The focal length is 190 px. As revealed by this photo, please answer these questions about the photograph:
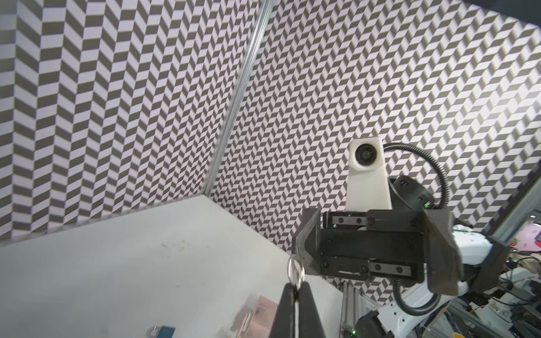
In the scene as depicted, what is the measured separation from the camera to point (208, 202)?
2.605ft

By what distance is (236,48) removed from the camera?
67.7 centimetres

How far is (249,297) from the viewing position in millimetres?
508

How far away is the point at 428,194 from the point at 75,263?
67.2 cm

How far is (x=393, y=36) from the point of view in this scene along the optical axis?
602mm

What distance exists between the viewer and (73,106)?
15.31 inches

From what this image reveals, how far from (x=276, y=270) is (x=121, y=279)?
405mm

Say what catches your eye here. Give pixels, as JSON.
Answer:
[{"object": "ring", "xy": [295, 269]}]

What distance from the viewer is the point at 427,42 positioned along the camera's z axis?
58.0 centimetres

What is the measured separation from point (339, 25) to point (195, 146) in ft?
2.141

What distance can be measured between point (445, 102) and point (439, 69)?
9.6cm

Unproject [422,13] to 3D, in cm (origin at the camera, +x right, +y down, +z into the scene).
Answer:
(38.9, -49.0, 57.1)

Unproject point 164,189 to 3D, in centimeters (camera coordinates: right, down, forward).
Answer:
(-46.5, 1.6, 68.6)

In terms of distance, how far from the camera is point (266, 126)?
30.50 inches

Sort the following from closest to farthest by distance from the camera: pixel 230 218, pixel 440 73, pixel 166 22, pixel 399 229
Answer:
pixel 399 229 < pixel 166 22 < pixel 440 73 < pixel 230 218

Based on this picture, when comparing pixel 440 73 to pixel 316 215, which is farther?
pixel 440 73

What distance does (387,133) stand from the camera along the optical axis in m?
0.656

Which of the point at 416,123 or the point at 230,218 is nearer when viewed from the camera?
the point at 416,123
